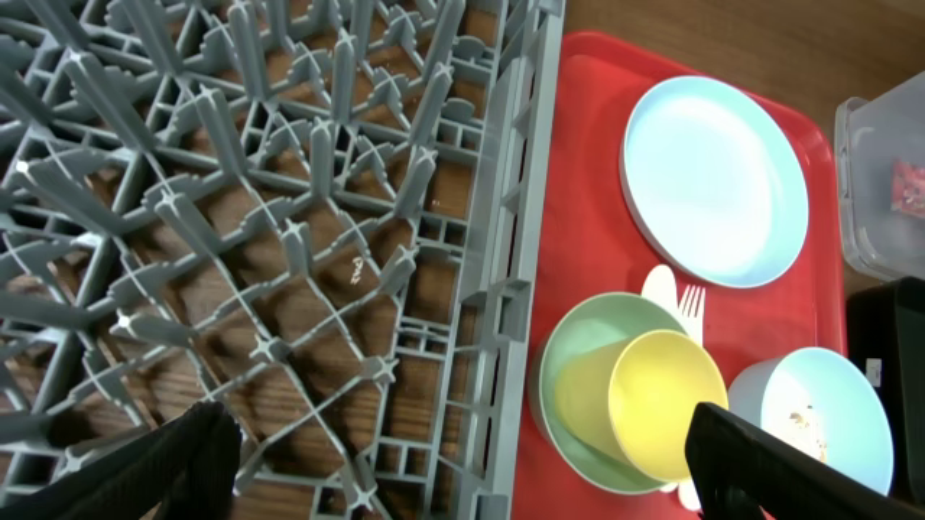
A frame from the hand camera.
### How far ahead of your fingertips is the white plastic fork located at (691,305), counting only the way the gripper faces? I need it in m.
0.239 m

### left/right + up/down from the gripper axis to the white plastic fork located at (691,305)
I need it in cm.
right 17.7 cm / down 11.8 cm

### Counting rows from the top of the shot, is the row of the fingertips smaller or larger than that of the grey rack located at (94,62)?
larger

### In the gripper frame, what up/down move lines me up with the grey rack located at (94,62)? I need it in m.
up 0.061 m

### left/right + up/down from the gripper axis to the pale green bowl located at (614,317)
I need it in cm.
right 10.1 cm / down 9.8 cm

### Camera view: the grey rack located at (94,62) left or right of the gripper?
left

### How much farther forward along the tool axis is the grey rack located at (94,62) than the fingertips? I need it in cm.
15.0 cm

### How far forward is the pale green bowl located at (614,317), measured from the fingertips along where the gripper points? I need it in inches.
7.6 in

